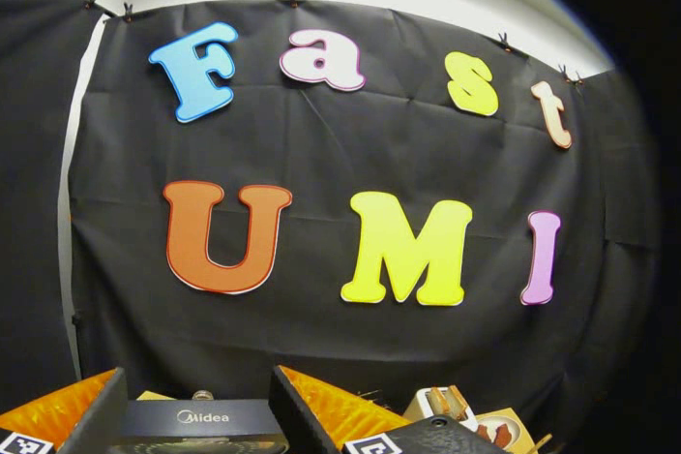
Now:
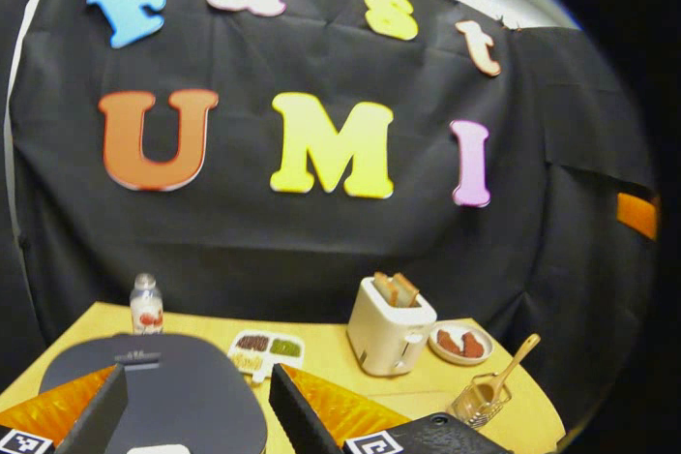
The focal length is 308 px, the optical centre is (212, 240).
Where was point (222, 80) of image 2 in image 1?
[297, 172]
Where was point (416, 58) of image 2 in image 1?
[497, 139]
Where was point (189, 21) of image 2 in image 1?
[260, 94]
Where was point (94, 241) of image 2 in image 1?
[150, 334]
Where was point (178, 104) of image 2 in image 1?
[249, 200]
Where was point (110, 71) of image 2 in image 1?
[176, 150]
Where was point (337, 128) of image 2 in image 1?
[415, 232]
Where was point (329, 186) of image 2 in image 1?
[401, 296]
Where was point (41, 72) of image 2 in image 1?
[101, 143]
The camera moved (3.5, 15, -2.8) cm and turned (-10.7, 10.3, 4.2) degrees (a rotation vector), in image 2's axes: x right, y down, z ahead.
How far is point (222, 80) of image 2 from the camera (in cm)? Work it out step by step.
Same point in image 1: (297, 172)
Lens distortion: too large to triangulate
Depth by eye ≈ 70.2 cm
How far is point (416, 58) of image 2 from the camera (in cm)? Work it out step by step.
Same point in image 1: (497, 139)
Lens distortion: too large to triangulate
Depth by eye ≈ 60.3 cm
